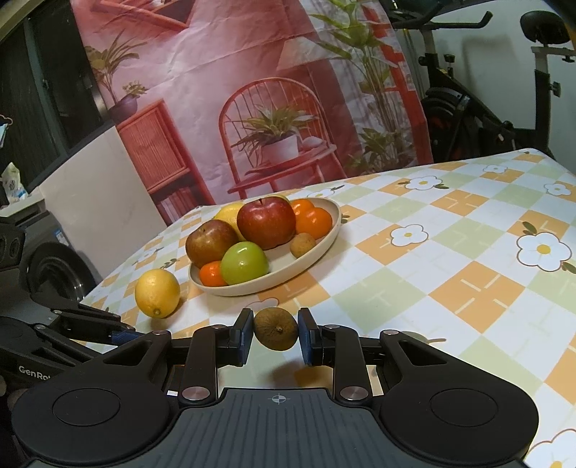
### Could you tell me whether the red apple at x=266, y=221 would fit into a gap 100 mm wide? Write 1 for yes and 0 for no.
1

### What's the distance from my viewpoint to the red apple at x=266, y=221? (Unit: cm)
approx. 29.8 cm

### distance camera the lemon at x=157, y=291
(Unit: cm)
approx. 27.4 cm

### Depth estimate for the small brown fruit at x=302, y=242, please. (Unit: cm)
approx. 27.0 cm

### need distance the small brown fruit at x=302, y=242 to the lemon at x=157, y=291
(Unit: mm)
approx. 167 mm

